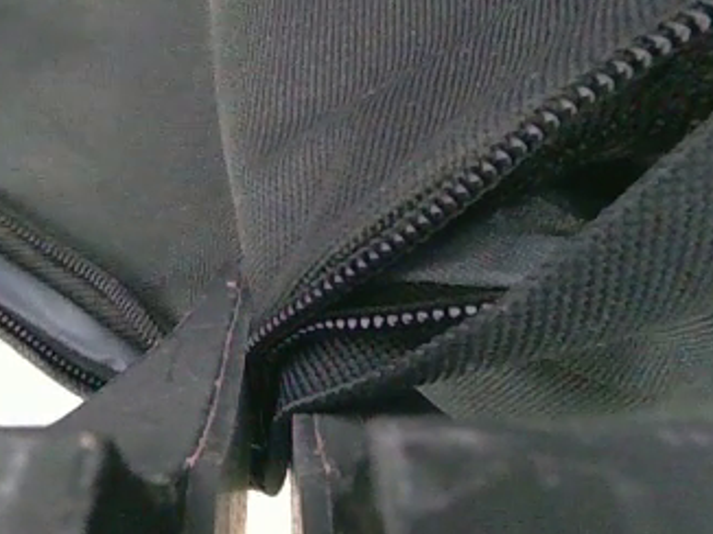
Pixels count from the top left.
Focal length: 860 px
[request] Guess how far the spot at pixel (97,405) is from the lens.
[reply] 0.086 metres.
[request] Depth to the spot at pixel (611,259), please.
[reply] 0.098 metres.
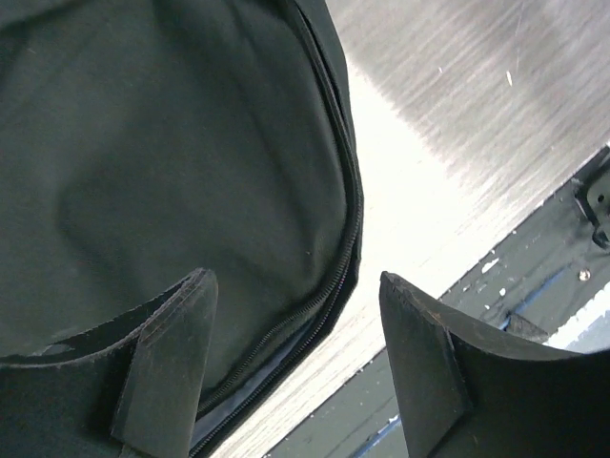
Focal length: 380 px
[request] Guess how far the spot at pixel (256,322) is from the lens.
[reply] 0.256 metres.
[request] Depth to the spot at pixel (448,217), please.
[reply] 0.272 metres.
